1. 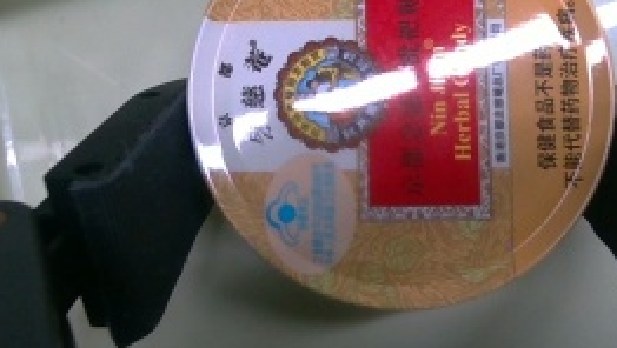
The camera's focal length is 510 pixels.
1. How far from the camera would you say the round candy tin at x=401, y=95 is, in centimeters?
approximately 7.3 centimetres
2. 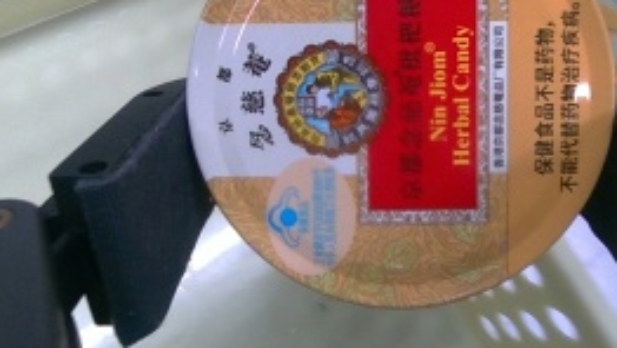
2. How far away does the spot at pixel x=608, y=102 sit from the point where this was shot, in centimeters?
approximately 7.2 centimetres
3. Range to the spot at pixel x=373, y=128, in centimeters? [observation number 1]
approximately 7.4 centimetres
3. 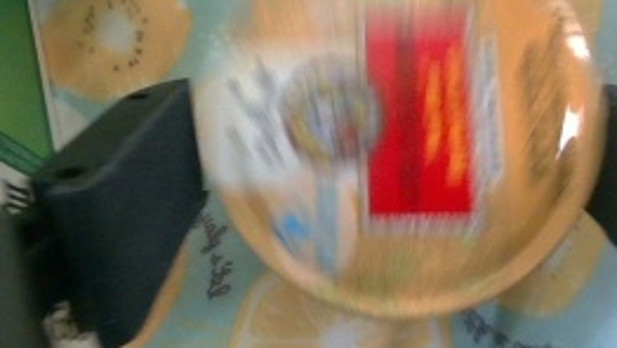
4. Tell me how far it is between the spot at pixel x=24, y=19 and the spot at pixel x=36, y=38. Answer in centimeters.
approximately 0.6 centimetres
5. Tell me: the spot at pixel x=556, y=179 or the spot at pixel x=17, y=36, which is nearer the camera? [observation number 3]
the spot at pixel x=556, y=179
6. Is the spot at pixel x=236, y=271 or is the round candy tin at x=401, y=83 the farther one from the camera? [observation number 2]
the spot at pixel x=236, y=271
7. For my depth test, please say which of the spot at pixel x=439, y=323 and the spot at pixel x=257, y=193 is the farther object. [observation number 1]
the spot at pixel x=439, y=323
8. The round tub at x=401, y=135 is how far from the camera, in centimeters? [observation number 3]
approximately 7.5 centimetres
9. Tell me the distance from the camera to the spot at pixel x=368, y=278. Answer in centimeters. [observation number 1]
approximately 7.4 centimetres
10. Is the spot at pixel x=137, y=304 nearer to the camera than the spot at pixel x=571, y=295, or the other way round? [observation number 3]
the spot at pixel x=137, y=304
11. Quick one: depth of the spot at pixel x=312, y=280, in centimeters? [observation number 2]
approximately 7.8 centimetres
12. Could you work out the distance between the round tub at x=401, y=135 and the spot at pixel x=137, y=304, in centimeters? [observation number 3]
approximately 4.6 centimetres
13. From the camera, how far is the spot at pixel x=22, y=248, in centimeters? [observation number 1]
approximately 6.5 centimetres
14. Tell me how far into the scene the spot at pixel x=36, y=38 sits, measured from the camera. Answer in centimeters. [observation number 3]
approximately 16.0 centimetres
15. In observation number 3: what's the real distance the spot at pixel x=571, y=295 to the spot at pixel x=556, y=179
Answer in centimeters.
approximately 5.5 centimetres
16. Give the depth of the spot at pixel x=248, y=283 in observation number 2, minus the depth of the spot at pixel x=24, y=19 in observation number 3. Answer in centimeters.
3.4 centimetres
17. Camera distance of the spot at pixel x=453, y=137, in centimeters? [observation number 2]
approximately 7.4 centimetres
